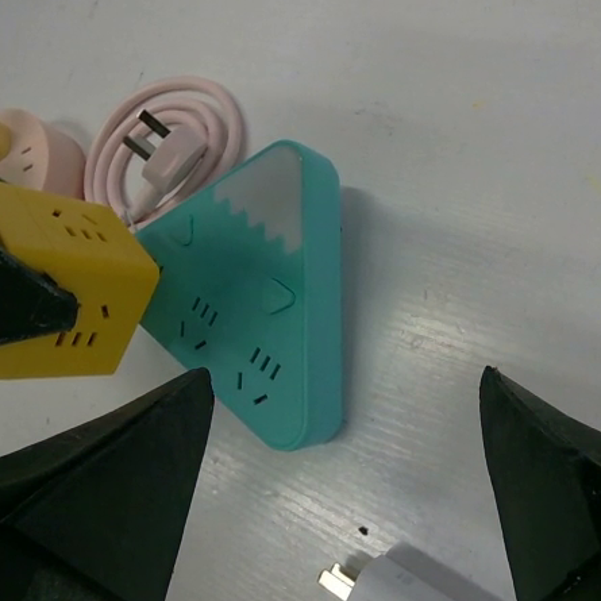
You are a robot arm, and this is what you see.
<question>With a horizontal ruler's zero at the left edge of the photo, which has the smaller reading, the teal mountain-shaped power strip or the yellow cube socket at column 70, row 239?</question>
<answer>The yellow cube socket</answer>
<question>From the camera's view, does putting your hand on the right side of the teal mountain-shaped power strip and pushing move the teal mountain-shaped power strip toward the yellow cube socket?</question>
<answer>Yes</answer>
